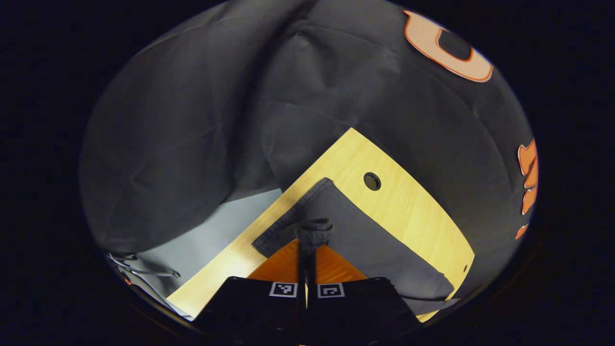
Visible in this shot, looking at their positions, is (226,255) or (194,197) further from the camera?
(194,197)

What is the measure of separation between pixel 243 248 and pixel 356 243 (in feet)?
0.704

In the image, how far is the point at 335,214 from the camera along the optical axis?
0.292 m

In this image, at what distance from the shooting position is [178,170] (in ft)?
1.369

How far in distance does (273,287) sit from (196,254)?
3.776ft

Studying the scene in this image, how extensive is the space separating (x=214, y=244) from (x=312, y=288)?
3.543ft

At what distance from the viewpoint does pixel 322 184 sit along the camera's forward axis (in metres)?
0.315

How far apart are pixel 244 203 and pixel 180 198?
503mm

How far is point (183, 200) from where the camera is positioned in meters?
0.551

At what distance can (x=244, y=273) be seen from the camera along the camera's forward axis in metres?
0.199

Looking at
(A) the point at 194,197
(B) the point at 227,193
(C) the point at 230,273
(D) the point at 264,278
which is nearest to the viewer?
(D) the point at 264,278

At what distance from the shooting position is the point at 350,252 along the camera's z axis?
260 millimetres

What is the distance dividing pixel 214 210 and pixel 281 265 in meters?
1.003

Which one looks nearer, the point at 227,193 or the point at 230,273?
the point at 230,273

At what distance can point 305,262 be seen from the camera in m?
0.101

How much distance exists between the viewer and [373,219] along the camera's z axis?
1.020 ft

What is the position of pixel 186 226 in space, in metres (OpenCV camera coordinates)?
(-0.785, 0.377, 0.723)

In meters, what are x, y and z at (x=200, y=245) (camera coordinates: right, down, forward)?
(-0.737, 0.549, 0.766)

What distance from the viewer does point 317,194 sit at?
0.990ft

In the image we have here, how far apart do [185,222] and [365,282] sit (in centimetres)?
102.8

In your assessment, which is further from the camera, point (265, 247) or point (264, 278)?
point (265, 247)

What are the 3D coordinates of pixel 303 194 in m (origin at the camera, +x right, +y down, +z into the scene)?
(-0.006, 0.041, 0.296)

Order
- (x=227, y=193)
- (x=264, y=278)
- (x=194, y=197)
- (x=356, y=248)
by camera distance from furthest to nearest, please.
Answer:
(x=227, y=193) → (x=194, y=197) → (x=356, y=248) → (x=264, y=278)
